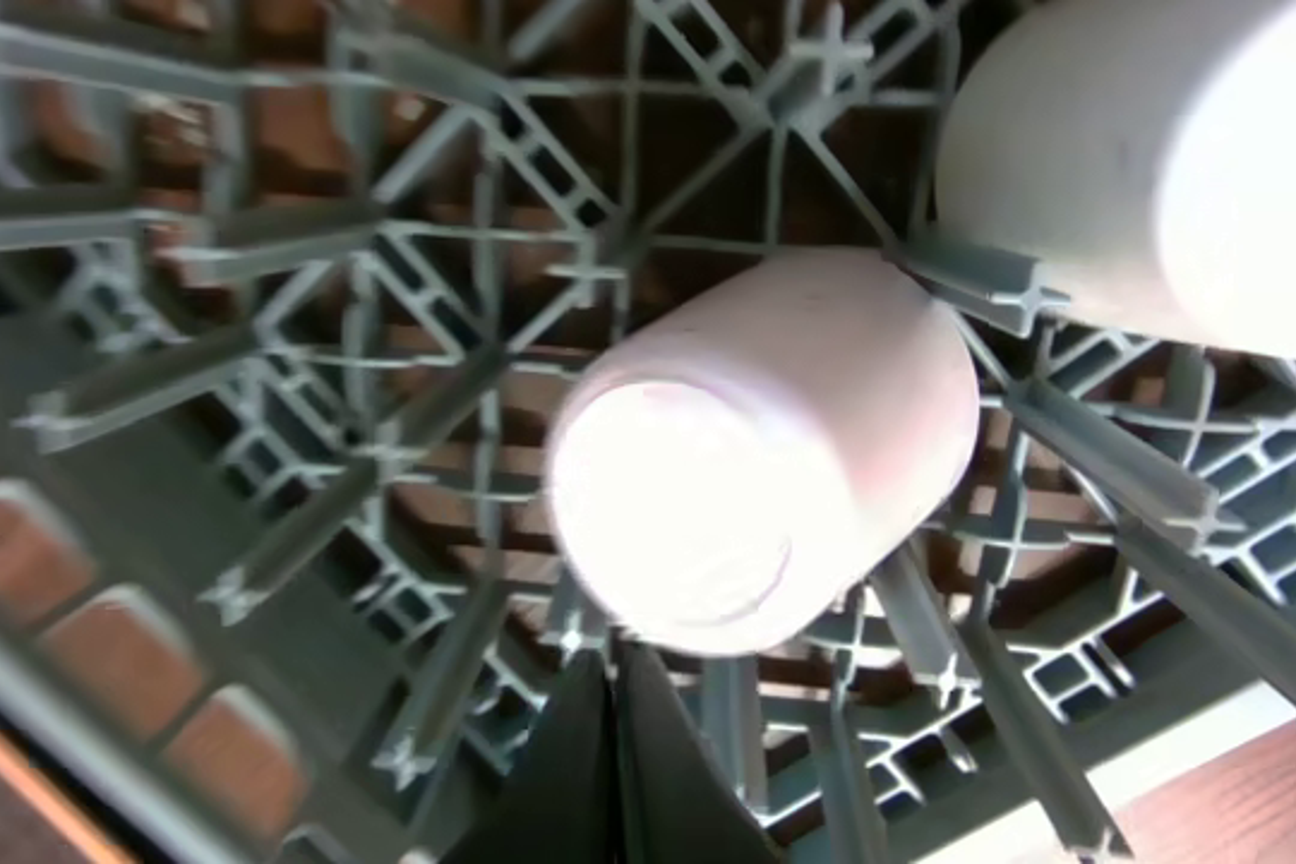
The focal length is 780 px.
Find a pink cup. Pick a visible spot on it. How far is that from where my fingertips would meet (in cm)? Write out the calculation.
Where the fingertips would meet: at (596, 714), depth ≈ 9.5 cm
Pink cup: at (771, 445), depth ≈ 11.3 cm
Ahead = object depth - fingertip depth = 11.3 - 9.5 = 1.8 cm
Right of the fingertips ≈ 2.5 cm
Down from the fingertips ≈ -3.2 cm
Straight-line distance = √(ahead² + right² + down²) = √(1.8² + 2.5² + (-3.2)²) = 4.4 cm
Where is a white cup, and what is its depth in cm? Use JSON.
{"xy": [1182, 145], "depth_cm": 10.8}
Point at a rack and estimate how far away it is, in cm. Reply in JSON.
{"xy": [198, 361], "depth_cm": 20.2}
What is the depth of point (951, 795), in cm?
24.7
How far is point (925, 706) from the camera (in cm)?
24.7
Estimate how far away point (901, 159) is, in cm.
19.9
